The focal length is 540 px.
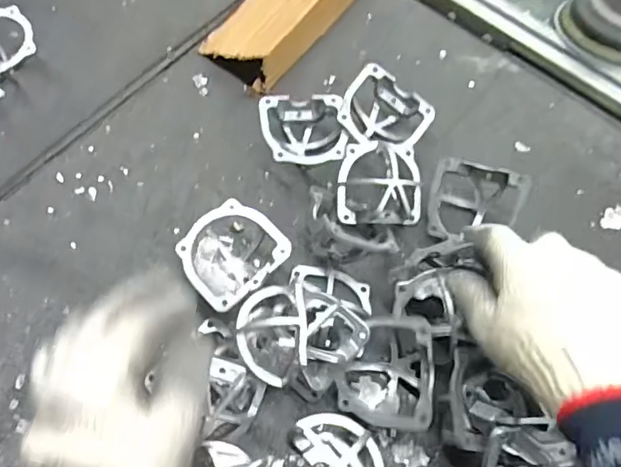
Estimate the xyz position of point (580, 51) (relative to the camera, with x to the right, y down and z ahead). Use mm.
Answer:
(298, -201, 618)

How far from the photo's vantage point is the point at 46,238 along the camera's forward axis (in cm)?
51.1

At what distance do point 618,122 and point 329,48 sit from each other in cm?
32.2

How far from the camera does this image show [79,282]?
489 millimetres

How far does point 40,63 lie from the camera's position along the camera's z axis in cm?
58.7

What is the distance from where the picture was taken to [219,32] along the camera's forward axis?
1.993 feet

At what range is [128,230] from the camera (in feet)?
1.692

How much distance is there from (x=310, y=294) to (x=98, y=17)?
1.407ft

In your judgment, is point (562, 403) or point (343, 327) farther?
point (343, 327)

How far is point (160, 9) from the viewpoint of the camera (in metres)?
0.630

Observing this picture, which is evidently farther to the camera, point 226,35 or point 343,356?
point 226,35

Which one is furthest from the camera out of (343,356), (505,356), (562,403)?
(343,356)

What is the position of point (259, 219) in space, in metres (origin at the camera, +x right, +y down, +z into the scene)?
(-0.046, -0.013, 0.476)

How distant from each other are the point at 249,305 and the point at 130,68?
32.0 cm

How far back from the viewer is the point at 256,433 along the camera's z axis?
44.2cm

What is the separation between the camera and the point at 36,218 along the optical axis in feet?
1.698

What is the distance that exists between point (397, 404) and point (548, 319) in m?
0.148

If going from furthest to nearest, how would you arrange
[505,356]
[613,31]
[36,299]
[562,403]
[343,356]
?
[613,31] → [36,299] → [343,356] → [505,356] → [562,403]

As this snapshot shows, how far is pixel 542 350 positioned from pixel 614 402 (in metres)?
0.048

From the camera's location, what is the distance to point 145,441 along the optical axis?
29.1cm

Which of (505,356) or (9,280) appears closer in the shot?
(505,356)

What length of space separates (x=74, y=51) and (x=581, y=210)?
1.855 ft

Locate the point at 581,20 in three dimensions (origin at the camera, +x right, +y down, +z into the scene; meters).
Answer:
(0.295, -0.233, 0.610)
